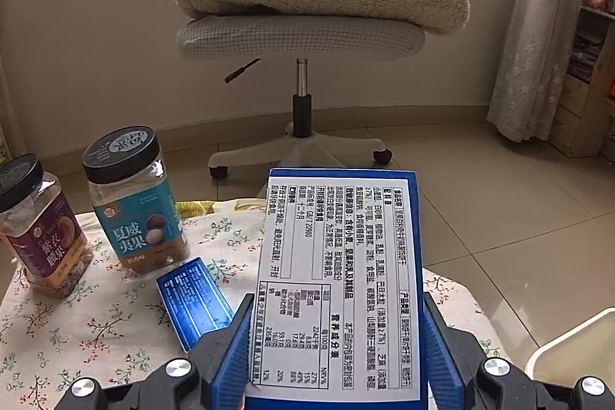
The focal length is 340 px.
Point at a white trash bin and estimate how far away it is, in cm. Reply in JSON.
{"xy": [608, 347], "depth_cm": 34.8}
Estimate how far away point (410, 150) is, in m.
1.213
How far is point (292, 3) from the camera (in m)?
0.495
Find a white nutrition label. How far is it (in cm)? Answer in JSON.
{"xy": [334, 332], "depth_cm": 10.0}
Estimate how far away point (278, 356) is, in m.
0.096
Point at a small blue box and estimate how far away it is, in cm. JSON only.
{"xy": [195, 305], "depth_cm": 29.0}
